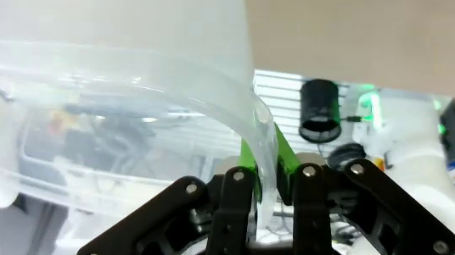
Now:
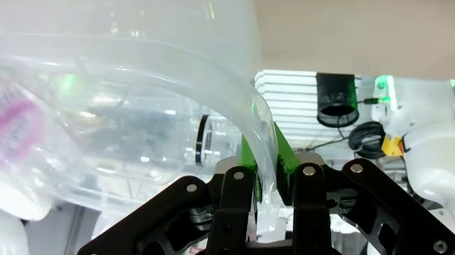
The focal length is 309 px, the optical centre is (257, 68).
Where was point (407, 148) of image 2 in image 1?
[390, 165]
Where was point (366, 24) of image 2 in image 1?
[357, 26]
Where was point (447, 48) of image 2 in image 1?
[436, 59]
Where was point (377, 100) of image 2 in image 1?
[360, 118]
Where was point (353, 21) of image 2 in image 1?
[345, 22]
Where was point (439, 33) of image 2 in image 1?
[428, 41]
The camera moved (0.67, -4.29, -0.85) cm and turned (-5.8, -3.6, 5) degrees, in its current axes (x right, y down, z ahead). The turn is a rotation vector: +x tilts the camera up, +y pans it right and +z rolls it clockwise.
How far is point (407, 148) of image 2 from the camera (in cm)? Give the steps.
In image 1: (390, 165)
Lens distortion: too large to triangulate
Estimated depth: about 47.7 cm
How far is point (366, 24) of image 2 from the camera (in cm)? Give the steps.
In image 1: (357, 26)
Lens distortion: too large to triangulate
Estimated depth: about 33.3 cm
